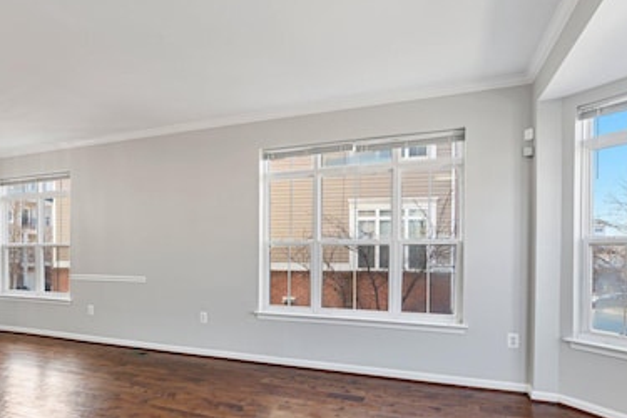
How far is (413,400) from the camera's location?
3553 mm

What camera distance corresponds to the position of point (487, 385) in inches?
154

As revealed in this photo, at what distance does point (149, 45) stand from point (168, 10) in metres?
0.50

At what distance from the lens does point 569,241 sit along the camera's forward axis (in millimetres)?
3656

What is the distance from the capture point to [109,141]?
5111 millimetres

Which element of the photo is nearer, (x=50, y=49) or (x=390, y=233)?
(x=50, y=49)

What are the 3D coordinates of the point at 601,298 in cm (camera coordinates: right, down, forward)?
(206, 68, 358)

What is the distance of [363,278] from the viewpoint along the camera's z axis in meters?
4.34

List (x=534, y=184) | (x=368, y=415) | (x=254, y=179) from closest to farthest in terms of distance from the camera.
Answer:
(x=368, y=415) → (x=534, y=184) → (x=254, y=179)

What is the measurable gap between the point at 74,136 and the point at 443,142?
423 centimetres

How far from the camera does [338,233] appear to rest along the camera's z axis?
14.5 ft

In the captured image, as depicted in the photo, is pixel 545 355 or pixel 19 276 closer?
pixel 545 355

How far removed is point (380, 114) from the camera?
4.26m

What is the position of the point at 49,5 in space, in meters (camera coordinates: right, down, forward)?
(-1.51, -1.16, 2.29)

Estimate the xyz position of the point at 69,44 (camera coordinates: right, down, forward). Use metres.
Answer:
(-1.67, -1.12, 2.75)

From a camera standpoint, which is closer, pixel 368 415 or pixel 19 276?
pixel 368 415

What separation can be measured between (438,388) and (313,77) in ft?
9.35

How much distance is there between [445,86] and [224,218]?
245 cm

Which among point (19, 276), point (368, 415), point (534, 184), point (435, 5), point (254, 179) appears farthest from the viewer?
point (19, 276)

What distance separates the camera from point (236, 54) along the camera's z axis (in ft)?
10.3

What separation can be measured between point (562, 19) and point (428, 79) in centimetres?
113

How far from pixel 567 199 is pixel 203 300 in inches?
136

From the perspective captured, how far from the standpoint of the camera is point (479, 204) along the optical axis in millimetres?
3992
